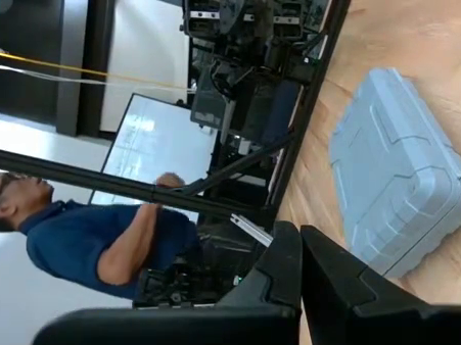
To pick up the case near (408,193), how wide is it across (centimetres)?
I'd estimate 12.3 cm.
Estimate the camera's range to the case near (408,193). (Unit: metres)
The case near (408,193) sits about 0.244 m away.
